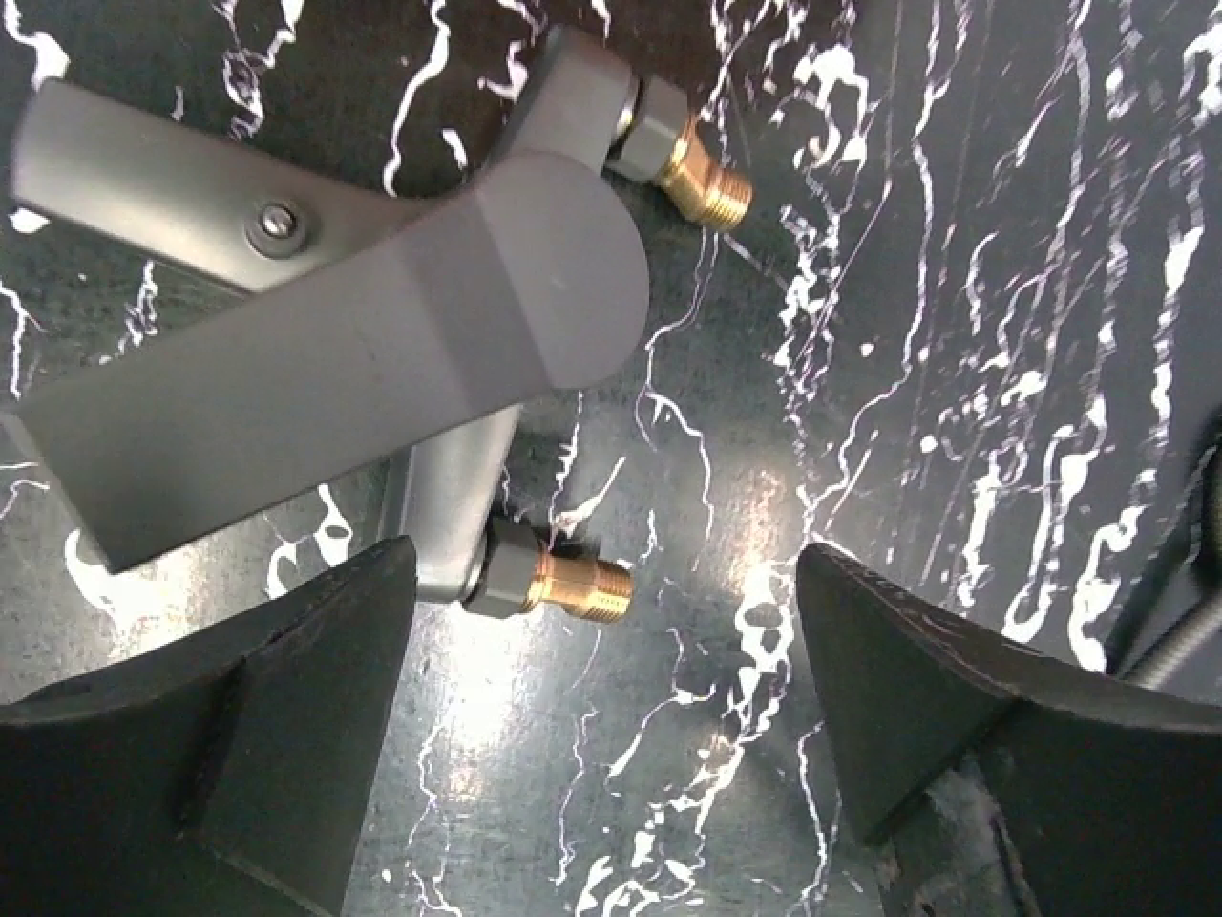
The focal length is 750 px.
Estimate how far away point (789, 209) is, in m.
0.270
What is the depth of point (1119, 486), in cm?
33.4
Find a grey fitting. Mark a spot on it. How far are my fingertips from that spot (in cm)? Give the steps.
Where the fingertips would meet: at (604, 562), depth ≈ 14.9 cm
Grey fitting: at (659, 123), depth ≈ 22.1 cm
Ahead = object depth − fingertip depth = 22.1 − 14.9 = 7.2 cm
Right of the fingertips ≈ 1.6 cm
Down from the fingertips ≈ -12.1 cm
Straight-line distance = √(ahead² + right² + down²) = √(7.2² + 1.6² + (-12.1)²) = 14.2 cm
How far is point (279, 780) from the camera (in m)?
0.090
